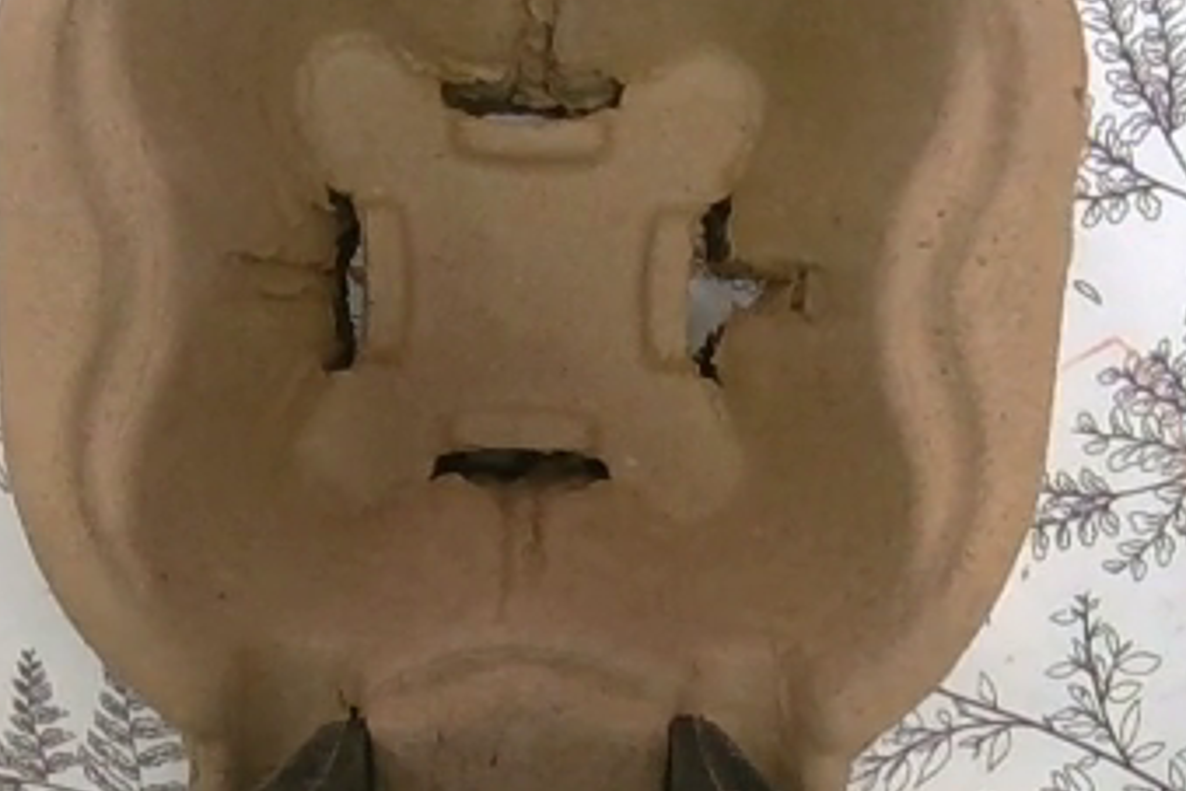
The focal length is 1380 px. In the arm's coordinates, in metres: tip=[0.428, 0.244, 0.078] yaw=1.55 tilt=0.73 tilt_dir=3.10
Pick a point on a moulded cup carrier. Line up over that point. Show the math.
Moulded cup carrier: pixel (533, 141)
Going straight down, the gripper lands at: (520, 752)
Gap right in the image ~ 0.002 m
Gap up in the image ~ 0.067 m
Image right, in the arm's axes = (cos(yaw), sin(yaw)) = (cos(1.55), sin(1.55)) = (0.021, 1.000)
Image up, in the arm's axes = (-sin(yaw), cos(yaw)) = (-1.000, 0.021)
Move = gap right * image right + gap up * image up = 0.002 * (0.021, 1.000) + 0.067 * (-1.000, 0.021) = (-0.067, 0.003) m
Goal = tip + move = (0.428, 0.244) + (-0.067, 0.003) = (0.361, 0.247) m
Distance to move = sqrt((-0.067)**2 + 0.003**2) = 0.067 m
Lined up before the move (within 0.02 m)? 0.067 >= 0.02, so no
